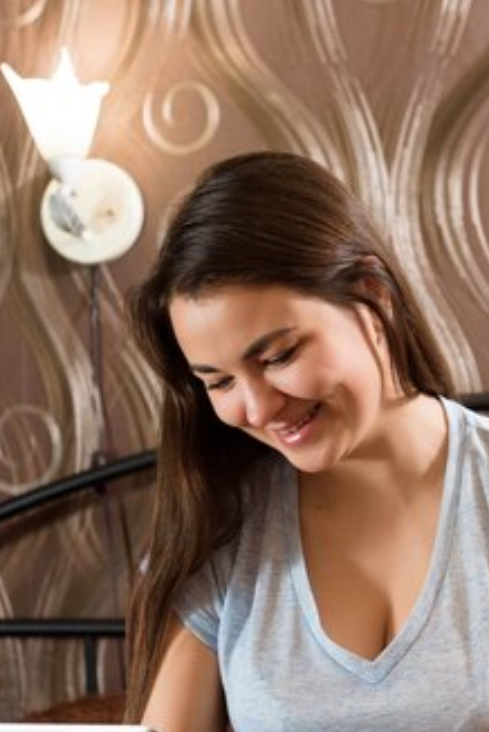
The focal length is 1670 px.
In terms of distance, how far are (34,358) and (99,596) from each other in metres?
0.40

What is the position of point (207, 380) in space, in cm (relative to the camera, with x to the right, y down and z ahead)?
(-3, 1, 145)

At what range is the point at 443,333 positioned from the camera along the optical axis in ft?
8.35

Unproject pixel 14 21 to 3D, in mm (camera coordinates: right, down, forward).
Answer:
(-376, -563, 2804)

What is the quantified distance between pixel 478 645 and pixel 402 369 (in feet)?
0.88

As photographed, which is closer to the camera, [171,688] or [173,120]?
[171,688]

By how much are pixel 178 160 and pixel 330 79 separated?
28 cm

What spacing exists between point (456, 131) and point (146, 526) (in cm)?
79

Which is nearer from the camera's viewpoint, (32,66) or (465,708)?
(465,708)

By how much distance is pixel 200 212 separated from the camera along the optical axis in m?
1.45

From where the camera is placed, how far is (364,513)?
1532mm

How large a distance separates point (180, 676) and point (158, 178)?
132 cm

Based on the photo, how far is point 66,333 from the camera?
2.74 metres

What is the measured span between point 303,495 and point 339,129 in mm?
1145

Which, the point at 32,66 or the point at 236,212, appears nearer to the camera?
the point at 236,212

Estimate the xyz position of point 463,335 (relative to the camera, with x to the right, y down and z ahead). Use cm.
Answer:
(33, -5, 253)

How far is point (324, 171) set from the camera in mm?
1495

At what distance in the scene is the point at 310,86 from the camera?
2633 millimetres

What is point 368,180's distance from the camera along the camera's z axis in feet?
8.52

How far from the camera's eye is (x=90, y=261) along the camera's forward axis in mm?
2699

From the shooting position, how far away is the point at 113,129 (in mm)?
2734
